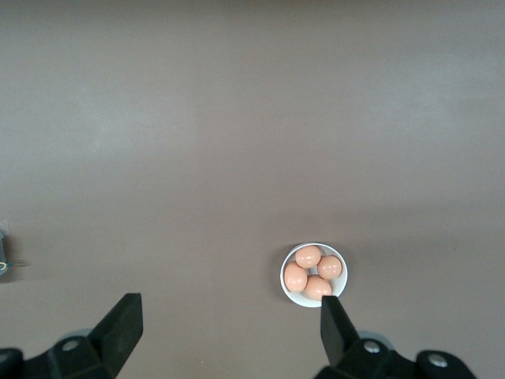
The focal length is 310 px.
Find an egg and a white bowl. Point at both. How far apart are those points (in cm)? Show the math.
Egg: at (295, 275), depth ≈ 53.6 cm
White bowl: at (337, 283), depth ≈ 54.6 cm
Gap in the image plane ≈ 7.8 cm
Depth gap = 54.6 − 53.6 = 1.0 cm
Distance = √(gap in the image plane² + depth gap²) = √(7.8² + 1.0²) = 7.9 cm
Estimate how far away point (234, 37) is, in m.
0.529
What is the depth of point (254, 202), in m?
0.566
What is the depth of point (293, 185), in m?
0.561
